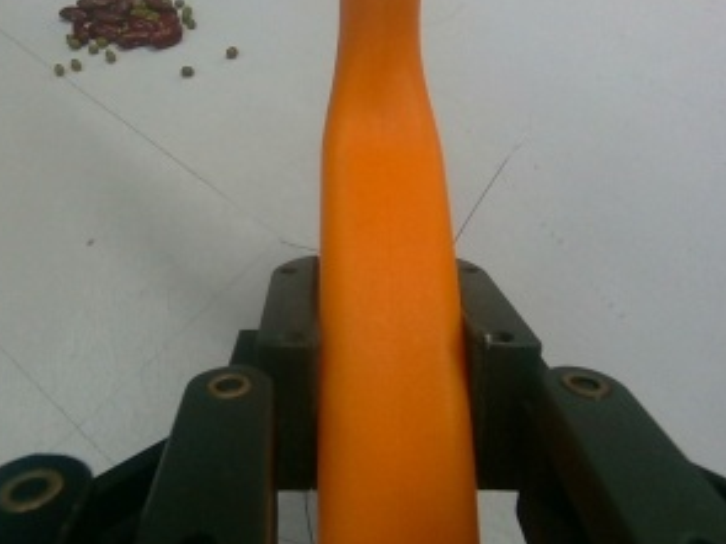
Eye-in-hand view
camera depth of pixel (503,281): 7.9 in
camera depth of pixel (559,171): 9.1 in
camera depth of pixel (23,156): 8.0 in
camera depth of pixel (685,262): 8.4 in
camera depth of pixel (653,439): 2.5 in
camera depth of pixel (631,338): 7.6 in
